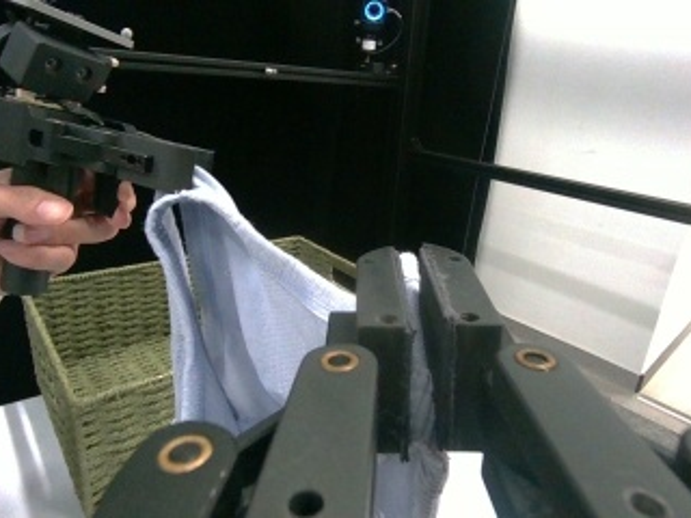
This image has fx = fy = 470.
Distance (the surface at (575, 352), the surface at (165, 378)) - 1.80 metres
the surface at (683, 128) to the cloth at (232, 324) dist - 1.73 metres
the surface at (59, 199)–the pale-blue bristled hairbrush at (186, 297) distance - pale-blue bristled hairbrush not found
